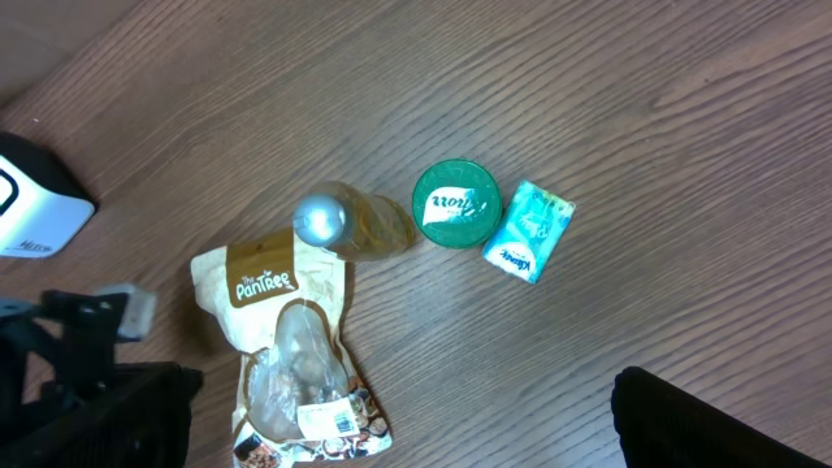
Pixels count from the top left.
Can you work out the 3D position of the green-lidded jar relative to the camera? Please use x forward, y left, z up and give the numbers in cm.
(29.9, -3.3, 2.1)
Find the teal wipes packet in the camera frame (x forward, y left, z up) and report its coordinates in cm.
(35.1, -9.1, -1.1)
